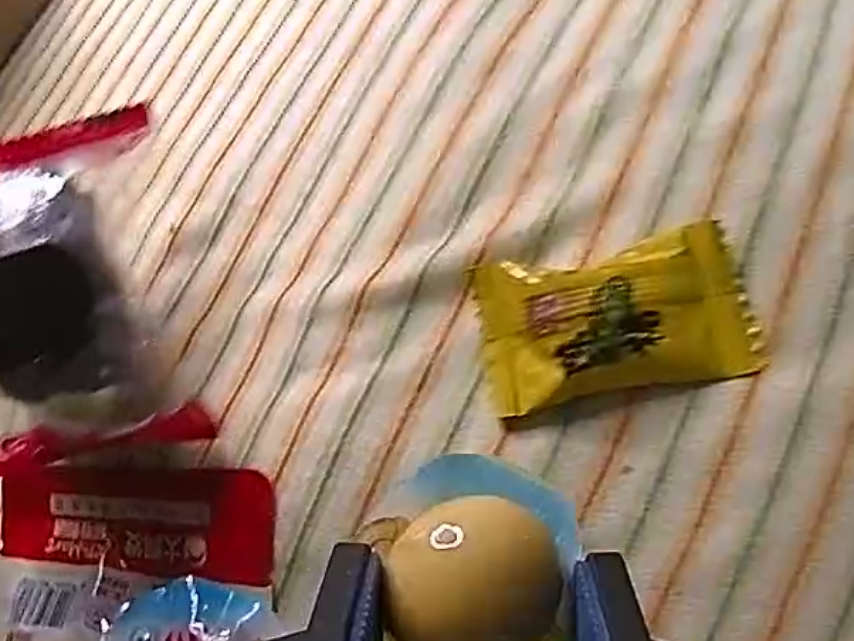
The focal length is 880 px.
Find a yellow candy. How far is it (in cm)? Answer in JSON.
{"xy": [663, 309], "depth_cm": 14.7}
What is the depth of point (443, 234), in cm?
17.3
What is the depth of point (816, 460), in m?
0.136
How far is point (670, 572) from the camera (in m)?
0.138
